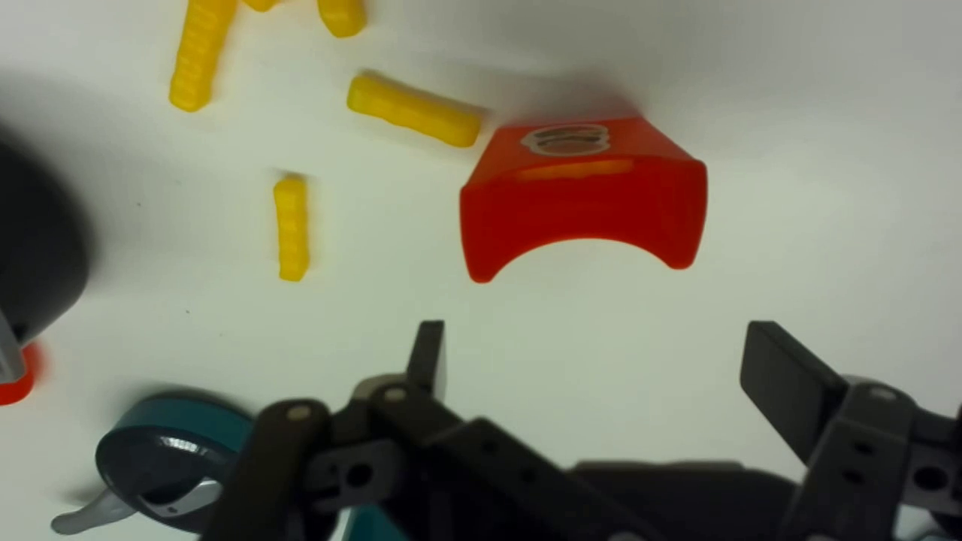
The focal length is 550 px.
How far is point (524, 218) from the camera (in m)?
0.182
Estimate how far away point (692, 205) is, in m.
0.170
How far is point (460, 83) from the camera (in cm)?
22.1
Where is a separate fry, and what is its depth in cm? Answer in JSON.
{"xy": [292, 228], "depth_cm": 25.5}
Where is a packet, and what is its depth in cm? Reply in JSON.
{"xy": [586, 200], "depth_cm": 17.9}
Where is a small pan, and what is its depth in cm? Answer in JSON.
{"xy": [169, 459], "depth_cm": 32.9}
